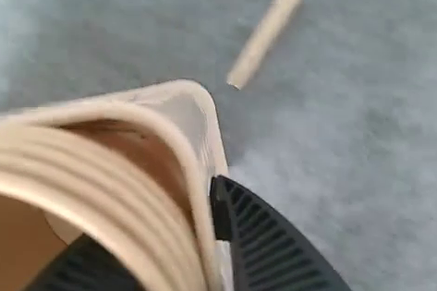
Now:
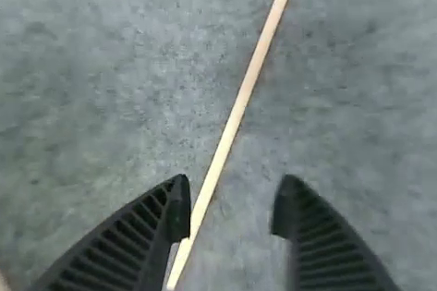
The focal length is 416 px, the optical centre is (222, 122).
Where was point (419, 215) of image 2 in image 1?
out of view
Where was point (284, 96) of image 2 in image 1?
out of view
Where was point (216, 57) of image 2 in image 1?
out of view
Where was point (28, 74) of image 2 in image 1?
out of view
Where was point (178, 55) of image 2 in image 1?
out of view
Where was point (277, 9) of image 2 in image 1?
out of view
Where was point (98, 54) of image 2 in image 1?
out of view
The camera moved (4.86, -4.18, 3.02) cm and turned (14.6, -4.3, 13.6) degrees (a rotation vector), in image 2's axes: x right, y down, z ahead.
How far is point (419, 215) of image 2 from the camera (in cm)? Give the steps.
Match in image 1: out of view, so can't triangulate
Depth ≈ 19.0 cm
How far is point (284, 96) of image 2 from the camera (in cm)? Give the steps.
Match in image 1: out of view, so can't triangulate
Depth ≈ 20.4 cm
